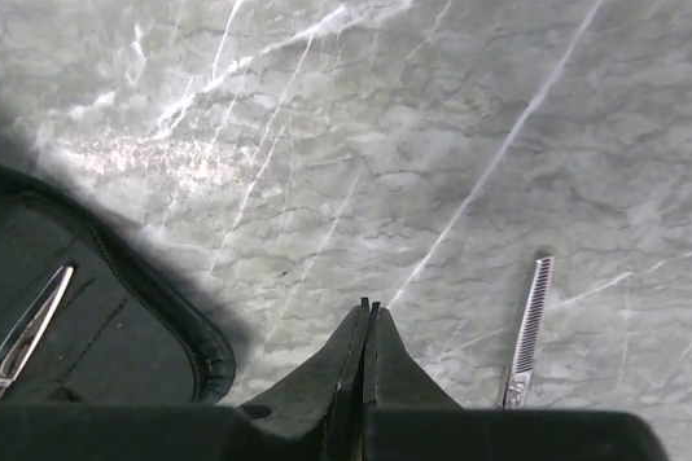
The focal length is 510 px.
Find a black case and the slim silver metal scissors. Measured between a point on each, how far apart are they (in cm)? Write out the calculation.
Black case: pixel (123, 342), depth ≈ 21.0 cm
Slim silver metal scissors: pixel (17, 348), depth ≈ 20.8 cm
Offset across the image ≈ 4.4 cm
Depth offset = 21.0 − 20.8 = 0.2 cm
Straight-line distance = √(offset across the image² + depth offset²) = √(4.4² + 0.2²) = 4.4 cm
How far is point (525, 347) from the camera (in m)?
0.233
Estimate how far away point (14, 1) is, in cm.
15.7
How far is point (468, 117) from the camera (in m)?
0.186
